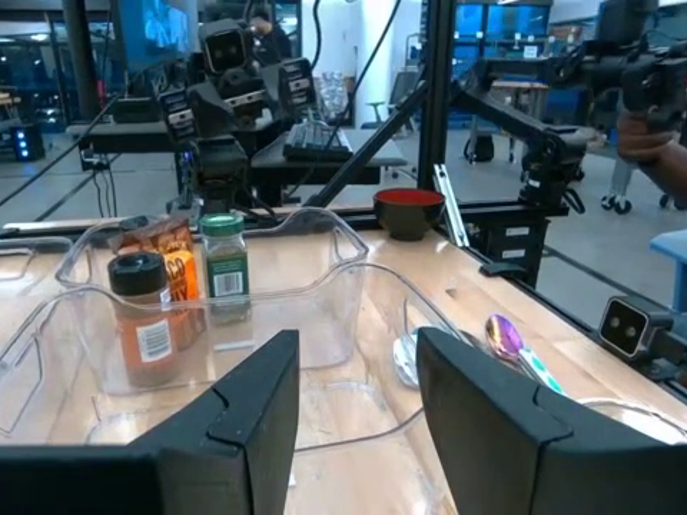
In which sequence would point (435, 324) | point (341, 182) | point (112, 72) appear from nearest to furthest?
point (435, 324) < point (341, 182) < point (112, 72)

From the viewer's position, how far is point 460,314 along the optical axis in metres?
0.52

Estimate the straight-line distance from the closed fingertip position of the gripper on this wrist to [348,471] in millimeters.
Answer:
238

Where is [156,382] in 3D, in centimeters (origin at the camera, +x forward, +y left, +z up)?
(38.4, 16.0, -10.7)

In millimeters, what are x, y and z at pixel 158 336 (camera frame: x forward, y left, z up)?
(364, 150, -64)

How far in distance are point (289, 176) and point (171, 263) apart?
0.63 meters

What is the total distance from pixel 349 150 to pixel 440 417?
0.95 m

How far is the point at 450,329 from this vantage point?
1.600 ft

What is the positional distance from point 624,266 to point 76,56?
267.4 centimetres

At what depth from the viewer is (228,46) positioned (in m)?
0.54

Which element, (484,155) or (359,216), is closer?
(359,216)

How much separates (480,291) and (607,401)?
21.3 centimetres

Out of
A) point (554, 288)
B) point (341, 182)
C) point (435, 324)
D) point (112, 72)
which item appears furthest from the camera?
point (554, 288)

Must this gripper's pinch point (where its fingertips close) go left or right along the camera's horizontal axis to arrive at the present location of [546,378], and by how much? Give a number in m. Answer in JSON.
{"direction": "right", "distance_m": 0.168}

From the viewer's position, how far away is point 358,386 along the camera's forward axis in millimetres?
400

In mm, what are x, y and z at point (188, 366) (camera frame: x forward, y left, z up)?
(387, 133, -94)

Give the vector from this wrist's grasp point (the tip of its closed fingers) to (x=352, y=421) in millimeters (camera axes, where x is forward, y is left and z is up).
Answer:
(250, -4, -107)

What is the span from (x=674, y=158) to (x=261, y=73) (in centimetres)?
51.9

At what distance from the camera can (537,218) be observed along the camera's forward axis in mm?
872

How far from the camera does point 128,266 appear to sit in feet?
1.17

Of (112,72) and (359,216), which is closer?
(359,216)

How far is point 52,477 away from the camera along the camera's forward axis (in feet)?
0.11

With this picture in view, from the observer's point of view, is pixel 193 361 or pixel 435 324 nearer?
pixel 193 361

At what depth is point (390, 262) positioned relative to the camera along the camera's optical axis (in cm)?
66.3

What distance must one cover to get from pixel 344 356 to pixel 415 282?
201mm

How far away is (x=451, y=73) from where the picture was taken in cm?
74.8

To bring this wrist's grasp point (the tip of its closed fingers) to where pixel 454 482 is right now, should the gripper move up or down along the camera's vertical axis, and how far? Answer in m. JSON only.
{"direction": "down", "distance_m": 0.022}
